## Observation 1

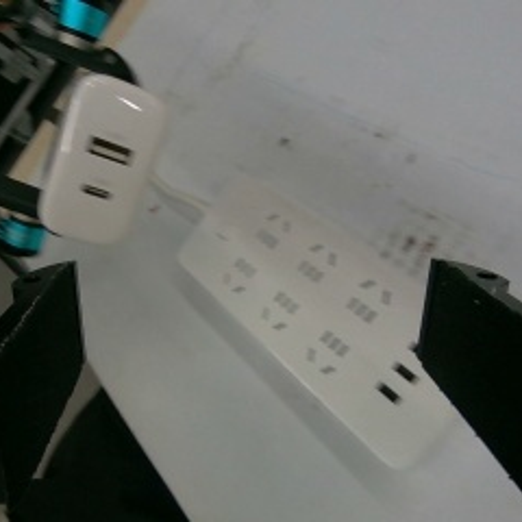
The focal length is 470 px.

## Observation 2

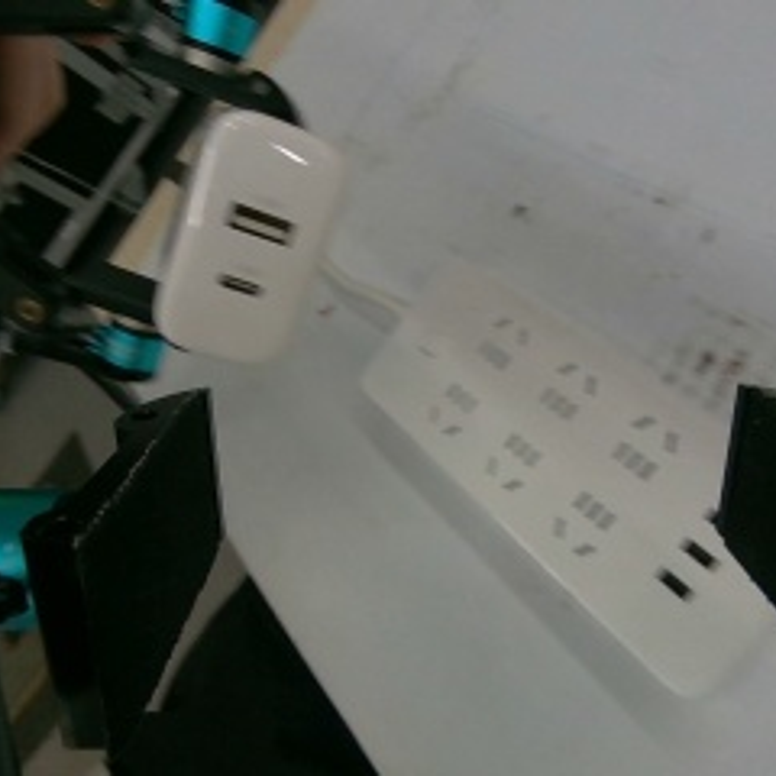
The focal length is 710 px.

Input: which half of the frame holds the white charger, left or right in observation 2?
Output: left
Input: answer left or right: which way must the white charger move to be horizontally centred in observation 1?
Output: right
